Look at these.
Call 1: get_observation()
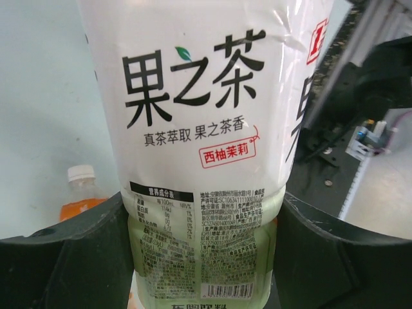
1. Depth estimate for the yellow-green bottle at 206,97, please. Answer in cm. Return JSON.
{"value_cm": 7.0}
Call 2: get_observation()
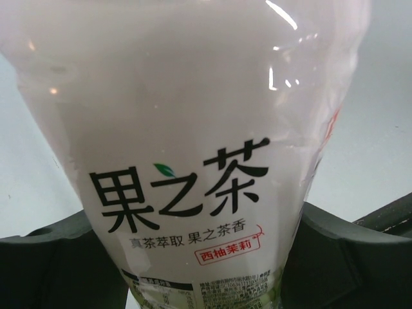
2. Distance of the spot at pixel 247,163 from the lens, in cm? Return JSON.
{"value_cm": 4.8}
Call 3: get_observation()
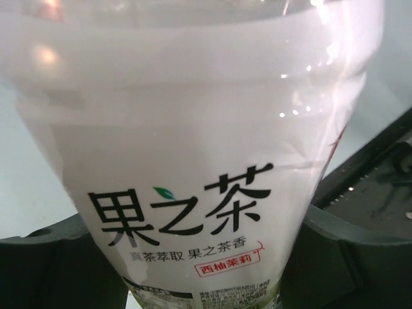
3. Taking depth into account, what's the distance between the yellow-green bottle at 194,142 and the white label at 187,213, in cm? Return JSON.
{"value_cm": 1.3}
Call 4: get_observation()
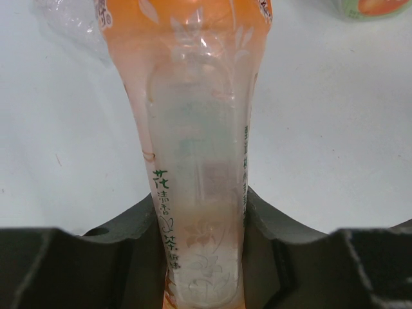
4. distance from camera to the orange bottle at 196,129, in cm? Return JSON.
{"value_cm": 7.8}
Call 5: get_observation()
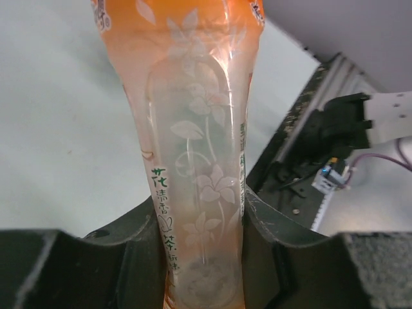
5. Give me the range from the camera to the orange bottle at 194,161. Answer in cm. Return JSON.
{"value_cm": 8.4}
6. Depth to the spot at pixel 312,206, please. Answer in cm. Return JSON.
{"value_cm": 46.6}
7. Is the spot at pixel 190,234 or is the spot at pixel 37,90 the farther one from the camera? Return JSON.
{"value": "spot at pixel 37,90"}
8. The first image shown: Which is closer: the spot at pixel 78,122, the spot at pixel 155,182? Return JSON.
{"value": "spot at pixel 155,182"}
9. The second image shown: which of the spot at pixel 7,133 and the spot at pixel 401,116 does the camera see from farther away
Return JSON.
{"value": "spot at pixel 7,133"}
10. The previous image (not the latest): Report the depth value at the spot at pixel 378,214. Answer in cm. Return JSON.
{"value_cm": 30.0}
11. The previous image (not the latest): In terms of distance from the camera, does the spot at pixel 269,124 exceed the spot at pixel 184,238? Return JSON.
{"value": true}
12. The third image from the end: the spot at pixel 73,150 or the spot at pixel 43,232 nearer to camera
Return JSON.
{"value": "spot at pixel 73,150"}
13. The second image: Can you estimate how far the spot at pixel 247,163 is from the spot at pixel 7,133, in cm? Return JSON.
{"value_cm": 59.0}
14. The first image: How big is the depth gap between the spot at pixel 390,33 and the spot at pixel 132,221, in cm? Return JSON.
{"value_cm": 40.2}
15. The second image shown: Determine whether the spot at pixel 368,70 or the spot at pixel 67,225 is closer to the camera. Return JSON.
{"value": "spot at pixel 67,225"}
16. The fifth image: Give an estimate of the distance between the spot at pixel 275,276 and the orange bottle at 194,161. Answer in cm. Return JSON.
{"value_cm": 4.2}
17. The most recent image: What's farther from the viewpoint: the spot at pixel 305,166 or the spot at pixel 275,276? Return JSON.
{"value": "spot at pixel 305,166"}
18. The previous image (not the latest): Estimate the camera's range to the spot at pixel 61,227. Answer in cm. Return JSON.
{"value_cm": 42.8}
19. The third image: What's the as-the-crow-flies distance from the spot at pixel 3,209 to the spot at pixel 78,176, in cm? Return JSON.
{"value_cm": 46.0}
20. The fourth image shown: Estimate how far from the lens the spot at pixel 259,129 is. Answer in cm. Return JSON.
{"value_cm": 34.5}
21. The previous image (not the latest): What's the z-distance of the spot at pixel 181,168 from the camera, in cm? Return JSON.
{"value_cm": 8.3}
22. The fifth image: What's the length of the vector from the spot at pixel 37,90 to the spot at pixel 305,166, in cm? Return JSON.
{"value_cm": 48.2}
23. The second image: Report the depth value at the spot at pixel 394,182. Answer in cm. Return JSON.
{"value_cm": 28.1}
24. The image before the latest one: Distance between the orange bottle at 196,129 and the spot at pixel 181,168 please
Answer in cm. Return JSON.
{"value_cm": 1.5}
